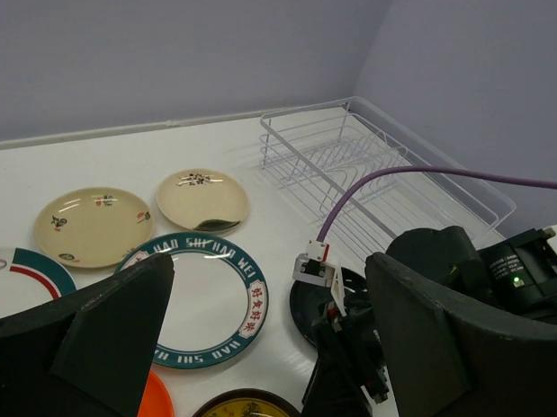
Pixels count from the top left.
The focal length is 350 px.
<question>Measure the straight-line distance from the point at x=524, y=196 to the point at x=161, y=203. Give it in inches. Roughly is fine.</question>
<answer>29 in</answer>
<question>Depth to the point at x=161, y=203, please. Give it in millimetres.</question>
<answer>554 mm</answer>
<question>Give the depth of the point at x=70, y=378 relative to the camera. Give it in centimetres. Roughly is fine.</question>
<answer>8 cm</answer>
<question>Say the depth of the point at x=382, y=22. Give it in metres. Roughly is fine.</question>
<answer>0.91 m</answer>
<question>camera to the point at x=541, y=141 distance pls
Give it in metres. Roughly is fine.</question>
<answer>0.69 m</answer>
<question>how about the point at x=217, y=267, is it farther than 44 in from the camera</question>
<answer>no</answer>
